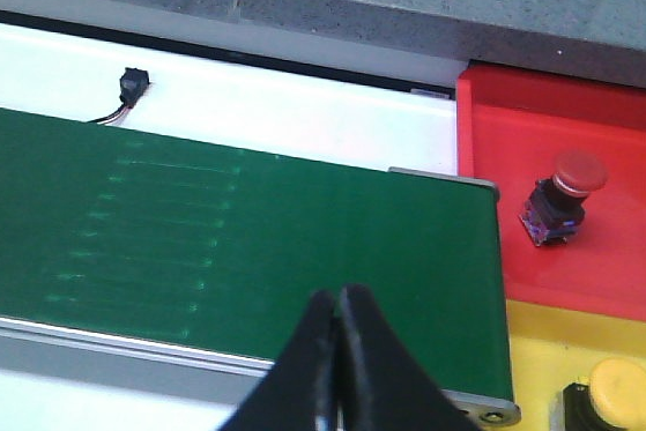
Q: If a curtain were drawn across the photo starting from the left edge, would the yellow cap at (x=623, y=392) be hidden before the centre is?
A: no
Q: Moving sideways at a steady speed, the red-capped button at (x=580, y=173) would exit the picture quickest by heading which way, right or left?
A: right
Q: If someone viewed this photo upside down, would the red-capped button at (x=580, y=173) look higher than the yellow cap at (x=623, y=392) to them?
A: no
